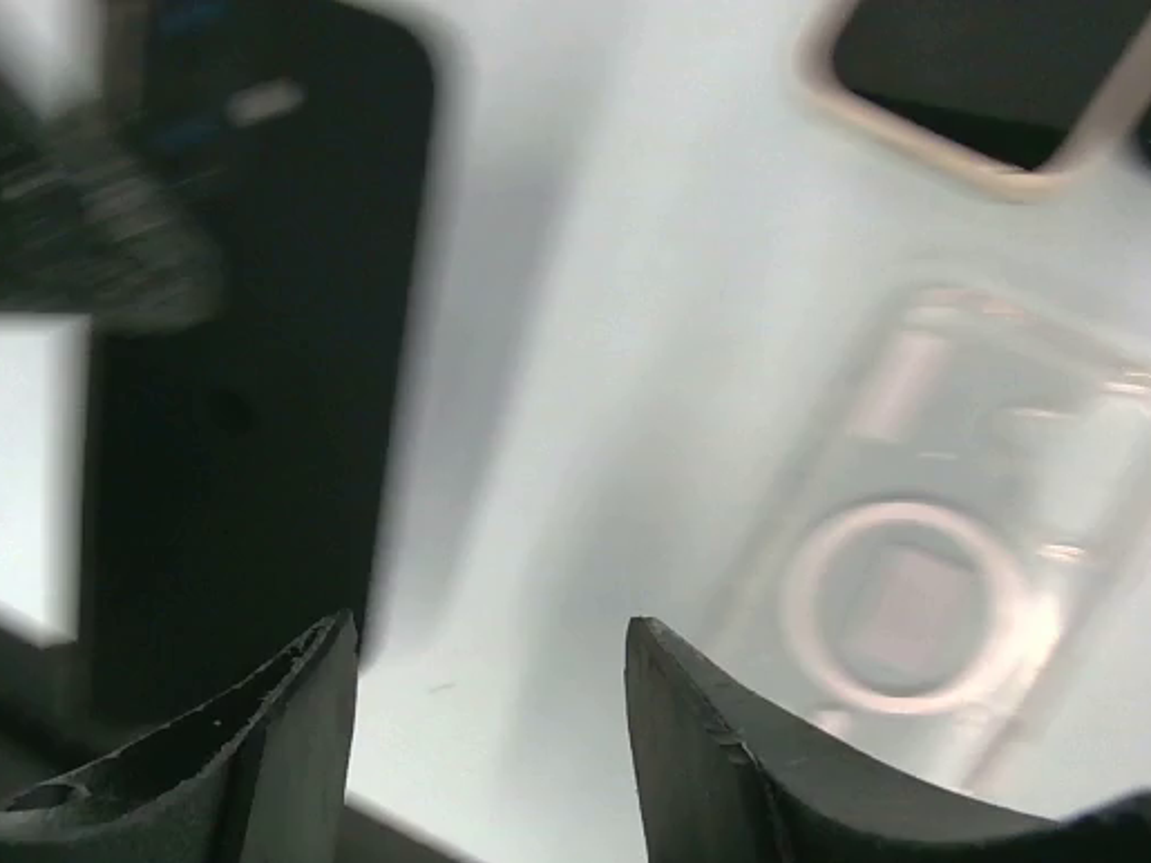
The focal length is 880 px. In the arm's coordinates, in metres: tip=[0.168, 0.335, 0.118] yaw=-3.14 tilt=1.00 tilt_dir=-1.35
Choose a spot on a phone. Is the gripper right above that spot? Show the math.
Phone: at (1002, 90)
Spot straight below the gripper: (611, 626)
Error right in the image ~ 0.101 m
Error up in the image ~ 0.131 m
Image right, in the arm's axes = (cos(yaw), sin(yaw)) = (cos(-3.14), sin(-3.14)) = (-1.000, -0.002)
Image up, in the arm's axes = (-sin(yaw), cos(yaw)) = (0.002, -1.000)
Move = error right * image right + error up * image up = 0.101 * (-1.000, -0.002) + 0.131 * (0.002, -1.000) = (-0.101, -0.131) m
New position = tip + move = (0.168, 0.335) + (-0.101, -0.131) = (0.067, 0.204) m
Distance to move = sqrt((-0.101)**2 + (-0.131)**2) = 0.165 m
Lined up (within 0.02 m)? 0.165 >= 0.02, so no
